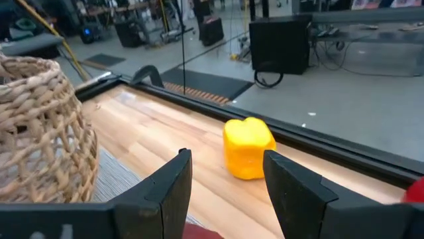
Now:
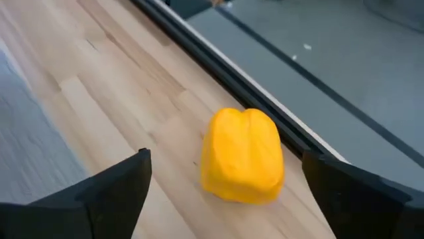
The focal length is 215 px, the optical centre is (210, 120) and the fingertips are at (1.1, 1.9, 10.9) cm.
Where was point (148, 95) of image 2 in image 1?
[184, 140]
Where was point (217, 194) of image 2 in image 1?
[240, 177]
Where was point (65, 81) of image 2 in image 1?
[130, 146]
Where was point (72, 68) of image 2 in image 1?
[134, 139]
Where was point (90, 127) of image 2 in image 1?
[149, 164]
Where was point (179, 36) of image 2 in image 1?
[196, 105]
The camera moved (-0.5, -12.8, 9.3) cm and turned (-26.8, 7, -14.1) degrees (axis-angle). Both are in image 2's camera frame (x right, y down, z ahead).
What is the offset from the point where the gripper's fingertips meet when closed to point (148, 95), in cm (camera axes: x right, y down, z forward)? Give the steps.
In image 1: (184, 140)
Lens distortion: small
Corrected for the turn = (184, 140) rotated by (26.8, -7, 14.1) degrees = (162, 24)
Parallax in y = 24 - 95 = -71 px
Pixels from centre = 24 - 120 = -96 px
Depth = (focal length * move down - pixels from centre * move ahead) / parallax = (215 * (-12.8) - (-96) * 9.3) / (-71) = (-2752 - (-892.8)) / (-71) = -1859.2 / (-71) = 26.2 cm
Right of the camera = (x - centre x) * depth / focal length = (148 - 210) * 26.2 / 215 = -7.6 cm
Down from the camera = (y - centre y) * depth / focal length = (95 - 120) * 26.2 / 215 = -3.0 cm
Offset = (right, down, depth) - fingertips = (-7.6, -3.0, 26.2) - (1.1, 1.9, 10.9) = (-8.7, -4.9, 15.3) cm
Between the fingers? no
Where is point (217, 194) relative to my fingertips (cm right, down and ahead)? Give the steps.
In image 1: (240, 177)
Lens distortion: small
Corrected for the turn = (240, 177) rotated by (26.8, -7, 14.1) degrees = (211, 78)
Parallax in y = 78 - 194 = -116 px
Pixels from centre = 78 - 120 = -42 px
Depth = (focal length * move down - pixels from centre * move ahead) / parallax = (215 * (-12.8) - (-42) * 9.3) / (-116) = (-2752 - (-390.6)) / (-116) = -2361.4 / (-116) = 20.4 cm
Right of the camera = (x - centre x) * depth / focal length = (217 - 210) * 20.4 / 215 = 0.7 cm
Down from the camera = (y - centre y) * depth / focal length = (194 - 120) * 20.4 / 215 = 7.0 cm
Offset = (right, down, depth) - fingertips = (0.7, 7.0, 20.4) - (1.1, 1.9, 10.9) = (-0.4, 5.1, 9.5) cm
Between the fingers? no
